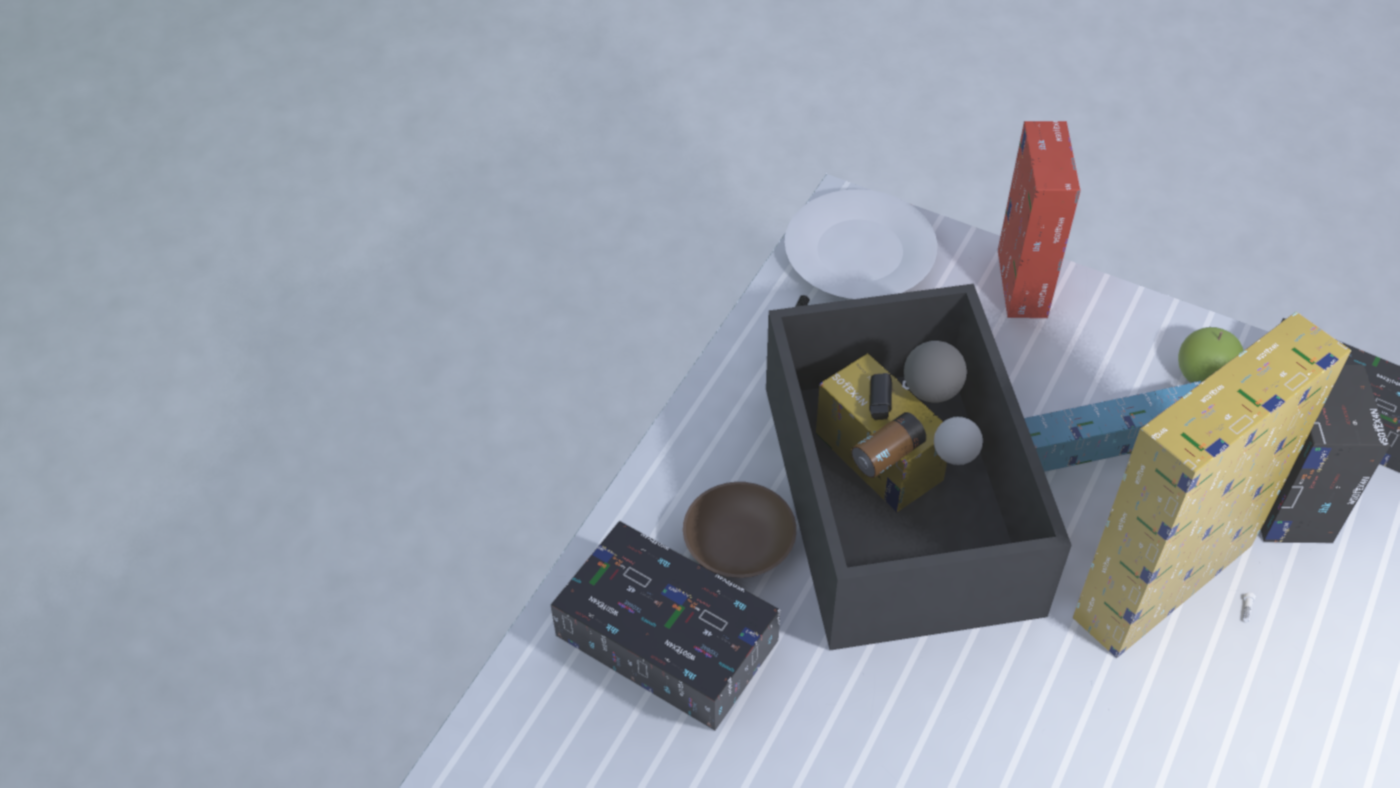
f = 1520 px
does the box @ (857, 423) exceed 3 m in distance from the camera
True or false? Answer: false
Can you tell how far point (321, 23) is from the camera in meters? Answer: I'd say 2.90 m.
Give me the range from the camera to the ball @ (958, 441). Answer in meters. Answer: Roughly 1.35 m from the viewpoint.
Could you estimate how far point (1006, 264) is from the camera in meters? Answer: The camera is 1.59 m from point (1006, 264).
